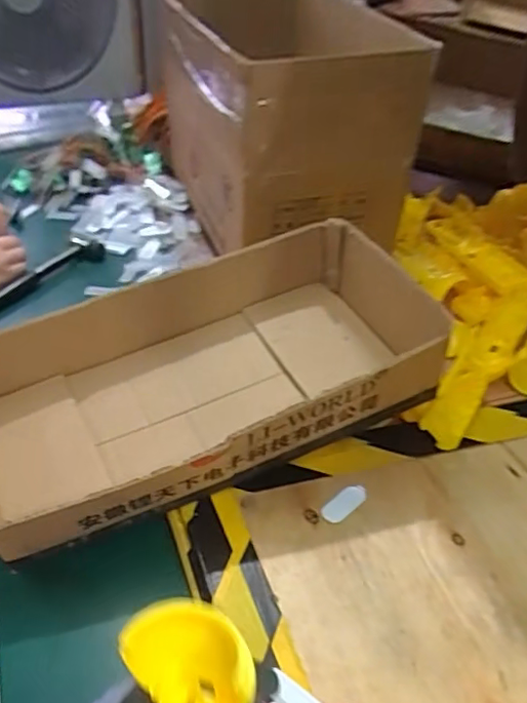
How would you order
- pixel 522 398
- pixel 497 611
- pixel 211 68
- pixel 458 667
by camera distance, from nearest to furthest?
1. pixel 458 667
2. pixel 497 611
3. pixel 522 398
4. pixel 211 68

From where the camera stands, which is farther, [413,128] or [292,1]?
[292,1]

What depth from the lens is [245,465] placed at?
492 mm

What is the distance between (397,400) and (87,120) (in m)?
1.056

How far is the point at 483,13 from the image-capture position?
1.554 metres

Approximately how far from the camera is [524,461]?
58.6cm

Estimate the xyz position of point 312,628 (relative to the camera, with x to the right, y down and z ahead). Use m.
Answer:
(0.036, 0.207, 0.413)

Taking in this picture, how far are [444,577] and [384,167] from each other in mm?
468

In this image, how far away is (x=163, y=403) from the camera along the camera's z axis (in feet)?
1.922

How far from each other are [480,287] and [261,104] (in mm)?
342

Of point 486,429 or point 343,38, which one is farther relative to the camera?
point 343,38

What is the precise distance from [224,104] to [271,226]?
133 mm

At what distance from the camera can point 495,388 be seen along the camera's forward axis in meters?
0.677

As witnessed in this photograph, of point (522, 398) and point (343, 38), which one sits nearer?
point (522, 398)

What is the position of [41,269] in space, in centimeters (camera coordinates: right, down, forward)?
(-30.9, -10.0, 84.2)

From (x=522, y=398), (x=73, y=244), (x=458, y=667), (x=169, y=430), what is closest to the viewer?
(x=458, y=667)

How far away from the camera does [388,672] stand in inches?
15.37

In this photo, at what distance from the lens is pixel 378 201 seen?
0.768 meters

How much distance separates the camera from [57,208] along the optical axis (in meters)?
1.025

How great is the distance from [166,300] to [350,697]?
0.423 m

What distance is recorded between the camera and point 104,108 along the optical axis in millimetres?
1332

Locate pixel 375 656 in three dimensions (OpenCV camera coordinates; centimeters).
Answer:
(8.1, 22.2, 40.1)

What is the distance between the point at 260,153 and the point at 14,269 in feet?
1.172
